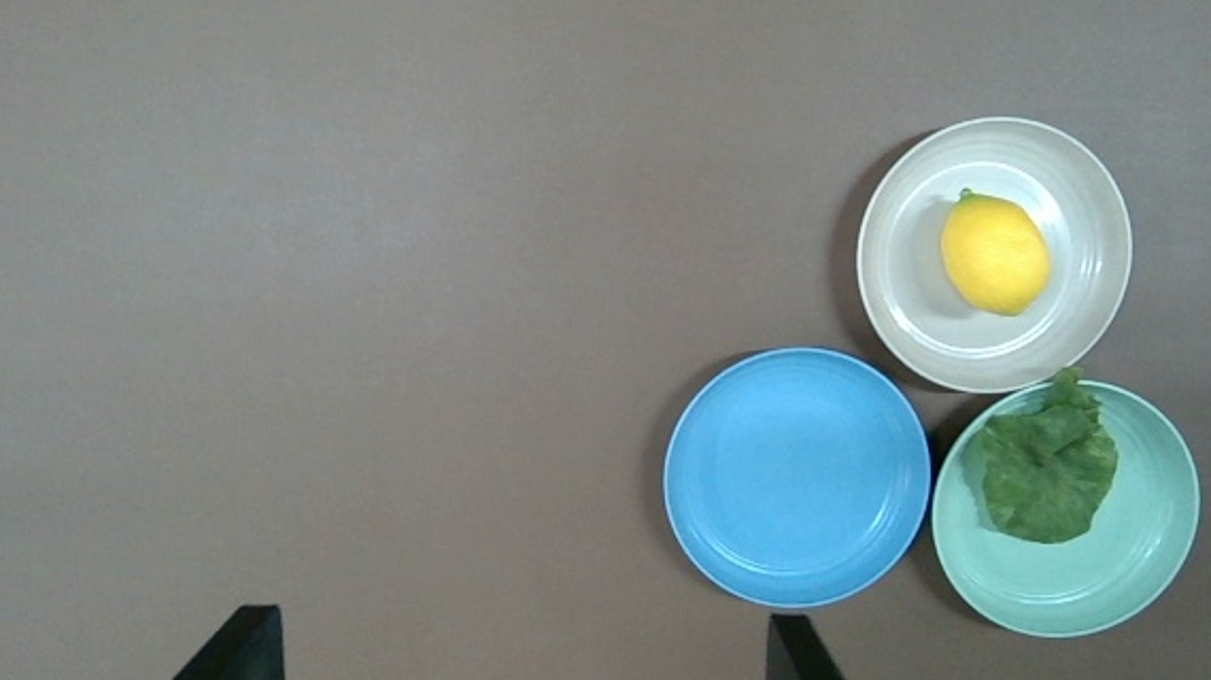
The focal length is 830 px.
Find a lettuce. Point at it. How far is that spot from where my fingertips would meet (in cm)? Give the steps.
Where the fingertips would meet: at (526, 654), depth ≈ 16.4 cm
Lettuce: at (1044, 468), depth ≈ 61.2 cm
Ahead = object depth - fingertip depth = 61.2 - 16.4 = 44.8 cm
Right of the fingertips ≈ 35.9 cm
Down from the fingertips ≈ 3.2 cm
Distance = √(ahead² + right² + down²) = √(44.8² + 35.9² + 3.2²) = 57.5 cm
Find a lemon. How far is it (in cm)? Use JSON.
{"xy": [995, 249], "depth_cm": 54.7}
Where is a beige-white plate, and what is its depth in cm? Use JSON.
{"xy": [912, 313], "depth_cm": 61.0}
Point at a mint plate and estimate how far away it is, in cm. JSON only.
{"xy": [1146, 568], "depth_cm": 62.6}
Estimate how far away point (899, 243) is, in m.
0.605
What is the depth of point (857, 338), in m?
0.624
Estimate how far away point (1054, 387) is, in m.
0.599
